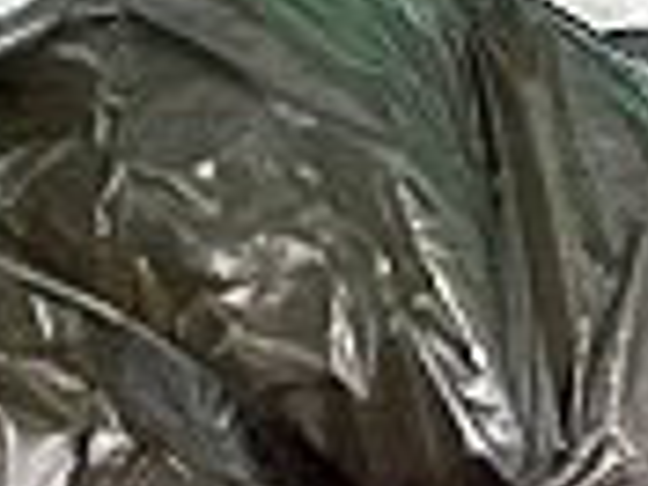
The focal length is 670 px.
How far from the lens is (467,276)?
125 millimetres

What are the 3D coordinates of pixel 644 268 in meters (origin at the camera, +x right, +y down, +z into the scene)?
(0.065, 0.005, 0.140)

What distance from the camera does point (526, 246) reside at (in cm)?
13.7

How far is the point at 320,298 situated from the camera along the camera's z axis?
0.406ft

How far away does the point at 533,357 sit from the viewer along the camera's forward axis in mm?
127

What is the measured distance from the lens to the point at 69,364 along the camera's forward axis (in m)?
0.13

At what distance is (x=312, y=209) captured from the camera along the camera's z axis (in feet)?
0.42

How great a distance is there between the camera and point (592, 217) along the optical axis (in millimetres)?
142

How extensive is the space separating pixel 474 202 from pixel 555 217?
18mm

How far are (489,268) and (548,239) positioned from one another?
0.055 ft

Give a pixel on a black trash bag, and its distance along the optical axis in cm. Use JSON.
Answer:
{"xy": [231, 254], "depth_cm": 12.8}

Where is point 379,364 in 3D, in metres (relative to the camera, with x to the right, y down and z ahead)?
(0.010, 0.022, 0.121)

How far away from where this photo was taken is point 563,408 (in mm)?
126

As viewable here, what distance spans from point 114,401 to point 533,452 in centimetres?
7.8
